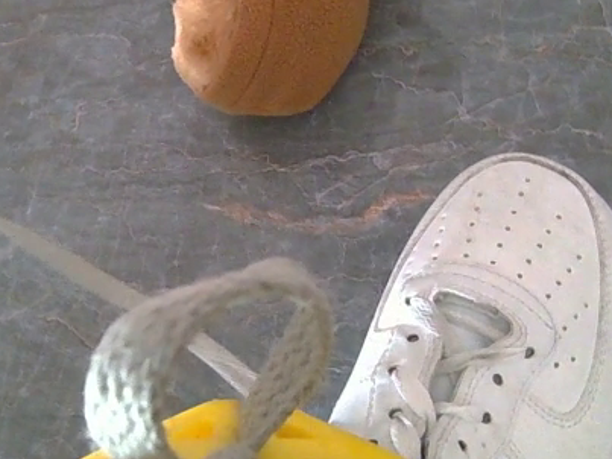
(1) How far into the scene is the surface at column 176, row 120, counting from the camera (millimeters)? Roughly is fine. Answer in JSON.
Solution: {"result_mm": 369}
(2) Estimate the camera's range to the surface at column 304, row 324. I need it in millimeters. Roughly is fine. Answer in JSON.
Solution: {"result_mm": 63}
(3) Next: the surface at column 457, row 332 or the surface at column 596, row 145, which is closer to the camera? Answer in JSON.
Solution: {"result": "surface at column 457, row 332"}
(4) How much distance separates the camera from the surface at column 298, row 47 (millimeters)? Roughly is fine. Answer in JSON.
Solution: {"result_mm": 283}
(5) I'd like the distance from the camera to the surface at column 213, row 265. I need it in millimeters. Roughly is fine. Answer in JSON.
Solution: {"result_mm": 323}
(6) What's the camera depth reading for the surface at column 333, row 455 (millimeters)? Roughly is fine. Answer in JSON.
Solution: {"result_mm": 75}
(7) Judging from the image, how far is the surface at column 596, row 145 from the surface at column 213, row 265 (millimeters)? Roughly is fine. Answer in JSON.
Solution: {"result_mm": 197}
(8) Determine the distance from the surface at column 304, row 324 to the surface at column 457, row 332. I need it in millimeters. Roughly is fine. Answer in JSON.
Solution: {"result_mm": 155}
